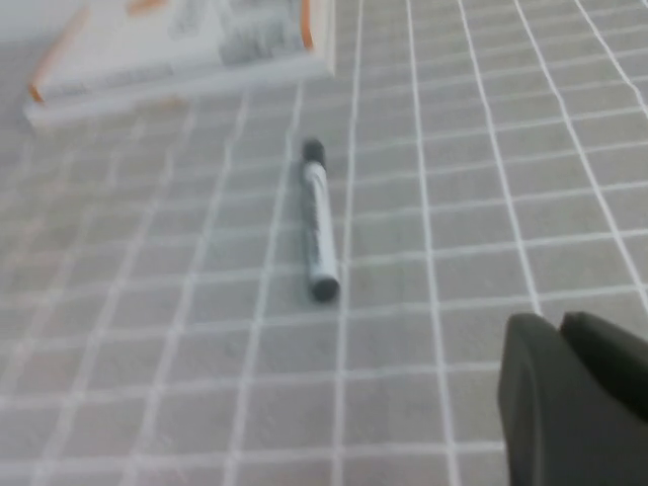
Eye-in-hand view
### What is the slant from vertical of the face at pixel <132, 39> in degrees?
88 degrees

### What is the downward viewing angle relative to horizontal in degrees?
39 degrees

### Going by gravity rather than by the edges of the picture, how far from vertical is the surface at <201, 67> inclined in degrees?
21 degrees

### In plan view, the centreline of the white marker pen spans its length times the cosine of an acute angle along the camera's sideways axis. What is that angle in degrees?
87 degrees

